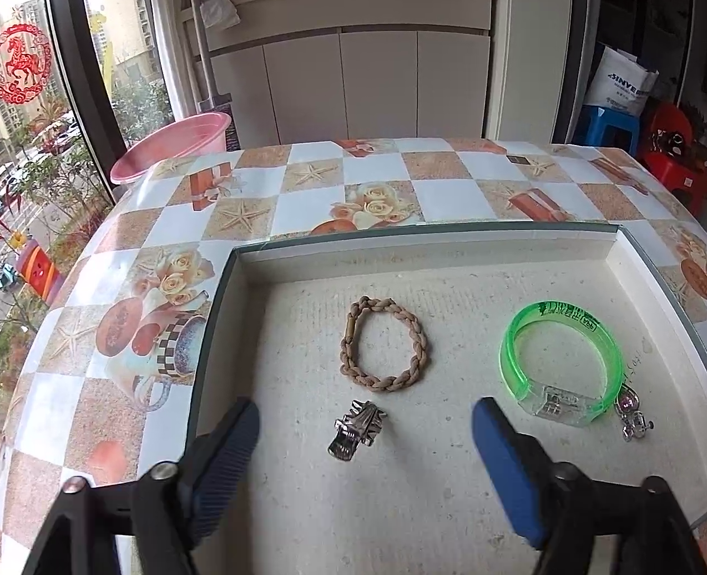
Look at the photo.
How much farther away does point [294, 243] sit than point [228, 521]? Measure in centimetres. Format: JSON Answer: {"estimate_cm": 8.6}
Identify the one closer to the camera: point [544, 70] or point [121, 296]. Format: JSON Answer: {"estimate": "point [121, 296]"}
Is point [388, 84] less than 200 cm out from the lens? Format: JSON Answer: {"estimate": true}
